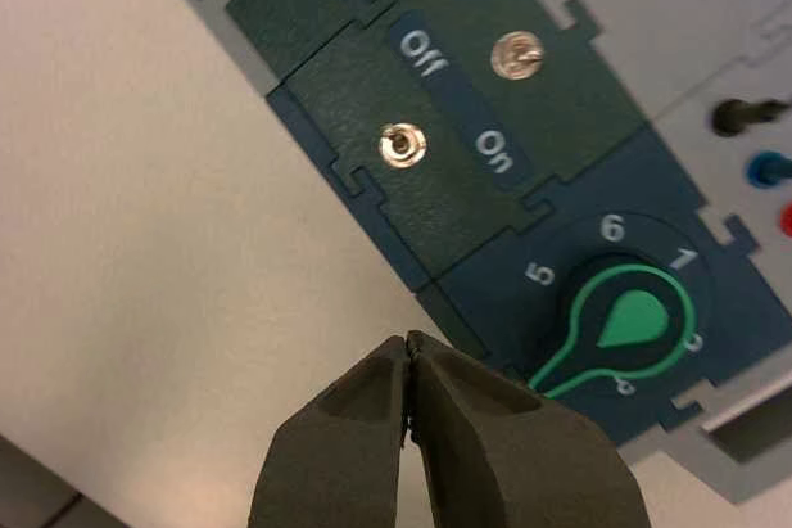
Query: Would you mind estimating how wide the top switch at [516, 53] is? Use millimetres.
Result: Looks like 19 millimetres.
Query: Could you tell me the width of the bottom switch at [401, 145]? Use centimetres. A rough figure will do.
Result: Maybe 2 centimetres.
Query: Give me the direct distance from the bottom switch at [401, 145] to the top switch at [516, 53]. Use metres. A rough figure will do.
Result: Around 0.05 metres, point to point.
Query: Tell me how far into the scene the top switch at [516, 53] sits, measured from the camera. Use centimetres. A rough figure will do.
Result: 20 centimetres.
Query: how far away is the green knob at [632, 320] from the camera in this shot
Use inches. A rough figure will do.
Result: It's about 7 inches away.
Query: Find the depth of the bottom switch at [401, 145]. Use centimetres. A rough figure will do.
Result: Somewhere near 21 centimetres.
